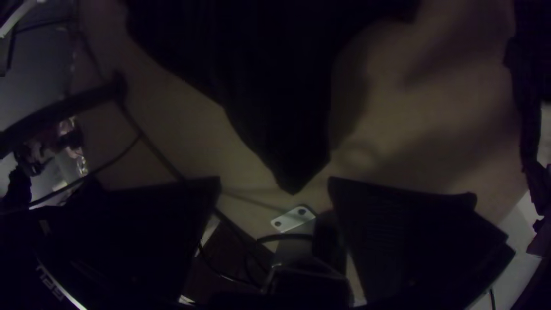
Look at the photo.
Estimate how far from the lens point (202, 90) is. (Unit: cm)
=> It's roughly 18.9 centimetres from the lens.
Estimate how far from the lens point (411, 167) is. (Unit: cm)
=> It's roughly 15.8 centimetres from the lens.
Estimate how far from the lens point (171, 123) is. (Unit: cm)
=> It's roughly 21.7 centimetres from the lens.
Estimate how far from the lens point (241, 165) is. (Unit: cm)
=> It's roughly 21.0 centimetres from the lens.
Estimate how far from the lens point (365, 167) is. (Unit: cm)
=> It's roughly 17.2 centimetres from the lens.
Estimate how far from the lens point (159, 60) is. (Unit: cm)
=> It's roughly 19.0 centimetres from the lens.
